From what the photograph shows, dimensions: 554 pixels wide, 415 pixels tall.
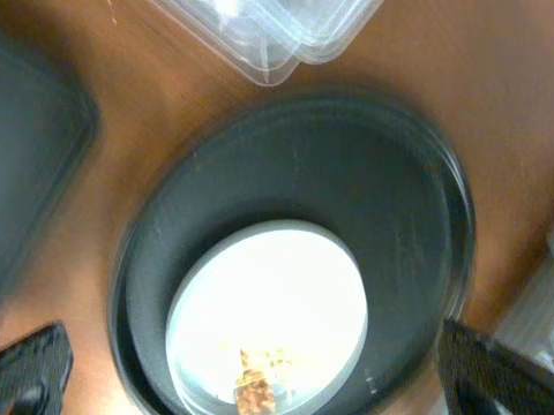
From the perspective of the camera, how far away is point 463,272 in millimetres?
425

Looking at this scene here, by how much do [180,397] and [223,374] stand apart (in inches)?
1.62

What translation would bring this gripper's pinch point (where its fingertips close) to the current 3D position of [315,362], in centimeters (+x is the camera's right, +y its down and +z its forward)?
(4.4, 12.0, 27.7)

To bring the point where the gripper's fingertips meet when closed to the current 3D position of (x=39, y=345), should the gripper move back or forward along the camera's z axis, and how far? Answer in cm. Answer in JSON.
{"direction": "back", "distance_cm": 1.7}

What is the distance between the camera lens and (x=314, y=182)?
0.332m

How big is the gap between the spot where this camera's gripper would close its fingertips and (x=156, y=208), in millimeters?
209

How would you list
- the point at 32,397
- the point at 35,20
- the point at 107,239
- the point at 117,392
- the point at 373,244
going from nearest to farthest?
1. the point at 32,397
2. the point at 35,20
3. the point at 107,239
4. the point at 117,392
5. the point at 373,244

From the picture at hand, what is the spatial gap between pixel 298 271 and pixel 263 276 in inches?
1.31

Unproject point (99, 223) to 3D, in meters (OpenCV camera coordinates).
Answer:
(-0.132, 0.012, 0.272)

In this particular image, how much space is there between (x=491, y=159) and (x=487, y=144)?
0.018 metres

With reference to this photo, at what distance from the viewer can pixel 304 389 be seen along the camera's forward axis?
37.0cm

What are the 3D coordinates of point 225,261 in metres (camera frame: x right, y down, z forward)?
(-0.043, 0.045, 0.311)

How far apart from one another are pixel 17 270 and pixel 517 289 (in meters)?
0.546

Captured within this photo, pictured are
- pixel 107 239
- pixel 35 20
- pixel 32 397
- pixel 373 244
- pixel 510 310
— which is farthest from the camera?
pixel 510 310

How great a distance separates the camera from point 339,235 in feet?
1.170

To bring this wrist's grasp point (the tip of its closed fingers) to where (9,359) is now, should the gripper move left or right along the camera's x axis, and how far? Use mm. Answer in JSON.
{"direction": "left", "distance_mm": 46}

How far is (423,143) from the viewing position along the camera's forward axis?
1.189 feet

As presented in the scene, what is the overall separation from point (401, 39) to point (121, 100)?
9.58 inches

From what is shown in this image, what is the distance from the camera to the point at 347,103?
32.5 centimetres

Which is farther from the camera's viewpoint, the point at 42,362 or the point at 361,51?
the point at 361,51

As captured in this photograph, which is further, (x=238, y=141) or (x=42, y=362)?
(x=238, y=141)

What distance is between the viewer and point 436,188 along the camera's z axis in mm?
385

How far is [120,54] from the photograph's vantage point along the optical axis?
0.824 feet

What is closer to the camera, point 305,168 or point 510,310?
point 305,168

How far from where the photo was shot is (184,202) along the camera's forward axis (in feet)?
0.955

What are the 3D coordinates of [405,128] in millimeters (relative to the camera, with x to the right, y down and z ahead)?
(118, -73, 352)

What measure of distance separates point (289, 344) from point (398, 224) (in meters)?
0.159
